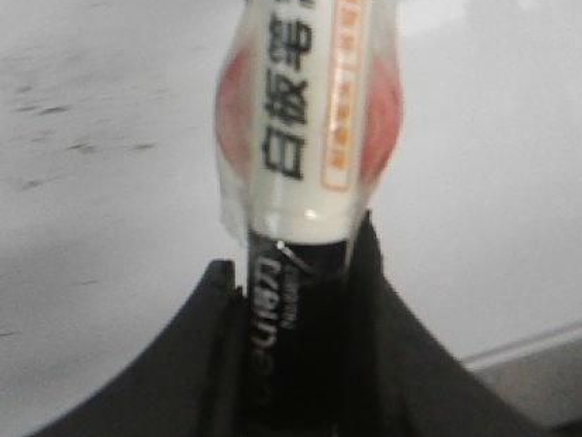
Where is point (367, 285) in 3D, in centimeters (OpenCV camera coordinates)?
(1.2, 1.0, 10.8)

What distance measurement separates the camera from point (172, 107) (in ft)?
0.717

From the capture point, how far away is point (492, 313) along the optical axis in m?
0.365

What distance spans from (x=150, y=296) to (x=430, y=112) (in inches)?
5.30

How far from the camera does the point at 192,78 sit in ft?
0.695

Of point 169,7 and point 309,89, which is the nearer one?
point 309,89

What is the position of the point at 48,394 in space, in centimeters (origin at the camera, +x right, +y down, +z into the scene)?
(-10.9, 7.8, 32.3)

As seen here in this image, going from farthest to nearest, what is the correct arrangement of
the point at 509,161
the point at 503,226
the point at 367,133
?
the point at 503,226
the point at 509,161
the point at 367,133

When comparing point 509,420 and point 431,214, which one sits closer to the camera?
point 509,420

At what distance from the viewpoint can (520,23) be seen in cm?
22.7

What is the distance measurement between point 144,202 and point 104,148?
0.096 feet

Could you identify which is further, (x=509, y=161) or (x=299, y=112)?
(x=509, y=161)

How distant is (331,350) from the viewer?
108mm

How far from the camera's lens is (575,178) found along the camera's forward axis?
0.297 m

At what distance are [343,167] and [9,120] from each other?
5.72 inches

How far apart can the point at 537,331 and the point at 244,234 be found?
32.2 cm

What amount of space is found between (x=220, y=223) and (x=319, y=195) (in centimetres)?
16.9

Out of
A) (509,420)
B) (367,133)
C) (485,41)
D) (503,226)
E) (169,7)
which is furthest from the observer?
(503,226)

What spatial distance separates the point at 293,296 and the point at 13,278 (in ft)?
0.612

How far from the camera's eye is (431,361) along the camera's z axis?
0.091m

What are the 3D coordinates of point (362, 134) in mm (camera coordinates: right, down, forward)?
(10, -12, 98)

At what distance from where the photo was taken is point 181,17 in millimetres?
195

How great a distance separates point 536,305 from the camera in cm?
36.9
